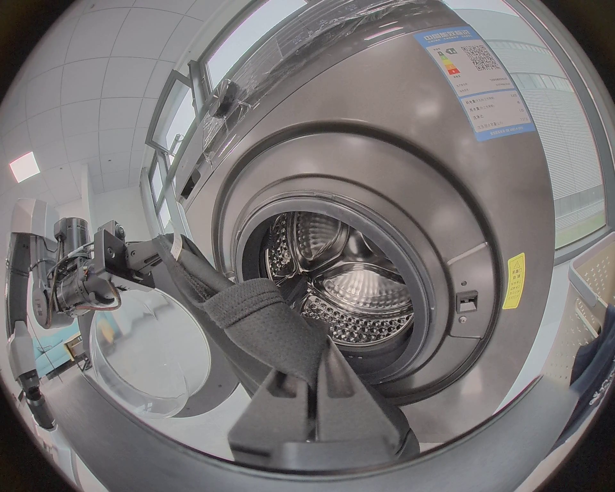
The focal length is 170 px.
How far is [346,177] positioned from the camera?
15.0 centimetres

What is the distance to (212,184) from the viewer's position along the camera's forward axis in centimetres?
24.9

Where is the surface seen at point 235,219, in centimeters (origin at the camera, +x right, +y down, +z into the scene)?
(-11.9, -4.3, 25.9)

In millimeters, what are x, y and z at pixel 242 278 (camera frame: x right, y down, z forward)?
(-122, 61, 295)

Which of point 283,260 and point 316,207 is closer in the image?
point 316,207

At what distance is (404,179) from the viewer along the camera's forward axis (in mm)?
121

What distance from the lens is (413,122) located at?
0.317ft

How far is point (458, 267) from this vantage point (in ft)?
0.38

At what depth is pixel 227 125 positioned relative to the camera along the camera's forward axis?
18.5 cm

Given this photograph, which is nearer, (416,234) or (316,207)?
(416,234)

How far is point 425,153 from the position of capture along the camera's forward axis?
0.334 feet

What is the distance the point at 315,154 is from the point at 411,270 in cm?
14.6

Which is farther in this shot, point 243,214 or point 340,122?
point 243,214

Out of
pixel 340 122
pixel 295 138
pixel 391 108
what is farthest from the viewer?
pixel 295 138

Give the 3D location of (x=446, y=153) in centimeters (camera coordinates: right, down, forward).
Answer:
(10.4, -6.9, 9.2)

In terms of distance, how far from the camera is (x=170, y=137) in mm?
1737

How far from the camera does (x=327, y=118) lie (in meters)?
0.13

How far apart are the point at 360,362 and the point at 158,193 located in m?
3.79

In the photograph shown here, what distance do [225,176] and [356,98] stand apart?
20.2 centimetres

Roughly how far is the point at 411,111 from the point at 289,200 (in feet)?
0.47

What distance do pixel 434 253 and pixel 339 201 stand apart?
0.10m

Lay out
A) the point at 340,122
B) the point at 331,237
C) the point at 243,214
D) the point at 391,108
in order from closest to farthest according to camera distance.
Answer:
the point at 391,108, the point at 340,122, the point at 243,214, the point at 331,237

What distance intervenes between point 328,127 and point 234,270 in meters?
0.28
